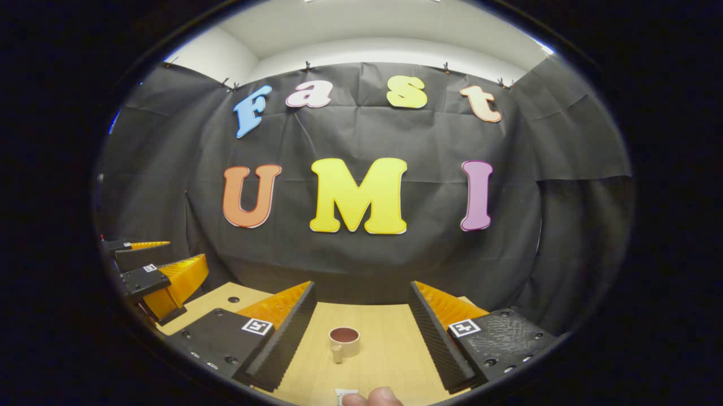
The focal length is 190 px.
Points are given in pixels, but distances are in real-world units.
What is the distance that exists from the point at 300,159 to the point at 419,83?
31.26 inches

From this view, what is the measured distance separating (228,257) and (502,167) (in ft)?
4.427

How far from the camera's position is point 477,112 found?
2.188 feet

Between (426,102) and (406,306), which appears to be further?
(426,102)

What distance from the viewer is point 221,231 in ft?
2.155

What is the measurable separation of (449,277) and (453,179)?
45.8 centimetres

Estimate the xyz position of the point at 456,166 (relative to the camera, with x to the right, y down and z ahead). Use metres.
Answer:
(0.390, -0.196, 0.666)

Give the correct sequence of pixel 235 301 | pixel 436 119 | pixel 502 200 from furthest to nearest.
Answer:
pixel 436 119
pixel 502 200
pixel 235 301

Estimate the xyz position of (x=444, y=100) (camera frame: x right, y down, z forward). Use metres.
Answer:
(0.432, -0.638, 0.724)

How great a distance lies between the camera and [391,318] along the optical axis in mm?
554

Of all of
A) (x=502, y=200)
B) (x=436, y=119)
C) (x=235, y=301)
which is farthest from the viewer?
(x=436, y=119)

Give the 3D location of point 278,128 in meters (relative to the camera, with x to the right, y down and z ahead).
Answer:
(-0.415, -0.446, 0.749)

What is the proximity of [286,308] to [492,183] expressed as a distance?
0.836 metres

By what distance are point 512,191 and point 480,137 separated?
319 mm

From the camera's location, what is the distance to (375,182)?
0.694 metres

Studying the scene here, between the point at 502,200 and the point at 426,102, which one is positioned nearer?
the point at 502,200

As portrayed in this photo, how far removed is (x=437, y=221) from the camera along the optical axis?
64.0cm

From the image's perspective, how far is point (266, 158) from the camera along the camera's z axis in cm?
73.0

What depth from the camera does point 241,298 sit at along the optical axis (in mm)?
555

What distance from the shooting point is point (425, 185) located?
674 mm

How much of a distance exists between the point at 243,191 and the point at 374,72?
1.023 metres

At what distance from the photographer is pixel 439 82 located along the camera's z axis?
0.751 m
